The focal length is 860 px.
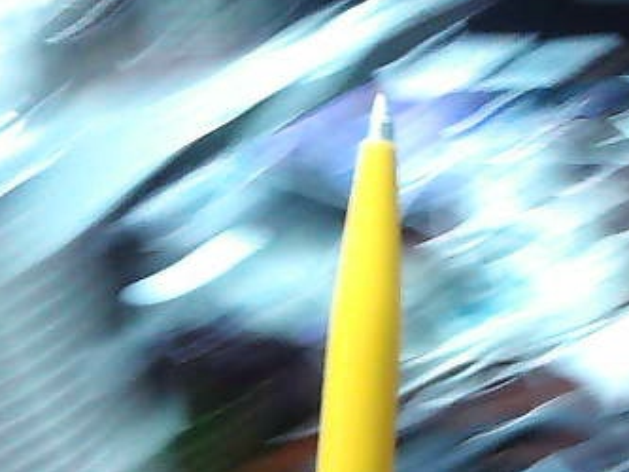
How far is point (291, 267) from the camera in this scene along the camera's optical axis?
21.93 inches

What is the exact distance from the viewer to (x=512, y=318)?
637 millimetres

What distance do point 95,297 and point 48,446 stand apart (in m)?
0.072

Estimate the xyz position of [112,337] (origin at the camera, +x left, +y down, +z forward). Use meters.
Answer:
(0.100, 0.050, 0.445)

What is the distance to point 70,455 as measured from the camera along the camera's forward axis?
41.4 centimetres

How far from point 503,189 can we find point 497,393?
0.826 ft

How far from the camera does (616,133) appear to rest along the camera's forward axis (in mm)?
894

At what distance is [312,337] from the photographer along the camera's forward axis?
0.524 meters

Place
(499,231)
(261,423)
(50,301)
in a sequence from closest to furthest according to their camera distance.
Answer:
1. (50,301)
2. (261,423)
3. (499,231)

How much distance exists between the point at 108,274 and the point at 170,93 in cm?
13.7

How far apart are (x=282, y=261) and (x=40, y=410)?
19.6cm

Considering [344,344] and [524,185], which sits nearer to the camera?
[344,344]

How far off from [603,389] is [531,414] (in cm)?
7.9

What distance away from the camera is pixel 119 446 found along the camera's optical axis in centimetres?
43.9

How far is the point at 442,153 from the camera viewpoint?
0.828 metres

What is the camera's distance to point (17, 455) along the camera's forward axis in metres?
0.397

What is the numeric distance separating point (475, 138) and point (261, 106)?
0.368 metres

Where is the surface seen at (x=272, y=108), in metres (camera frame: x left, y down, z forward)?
(0.026, -0.081, 0.551)

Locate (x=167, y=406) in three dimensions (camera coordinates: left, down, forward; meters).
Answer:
(0.080, 0.094, 0.488)

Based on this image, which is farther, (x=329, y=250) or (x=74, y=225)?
(x=329, y=250)

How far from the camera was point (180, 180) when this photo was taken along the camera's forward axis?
534 mm

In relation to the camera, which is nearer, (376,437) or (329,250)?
(376,437)

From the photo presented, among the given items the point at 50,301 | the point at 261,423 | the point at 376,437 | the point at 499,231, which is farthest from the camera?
the point at 499,231
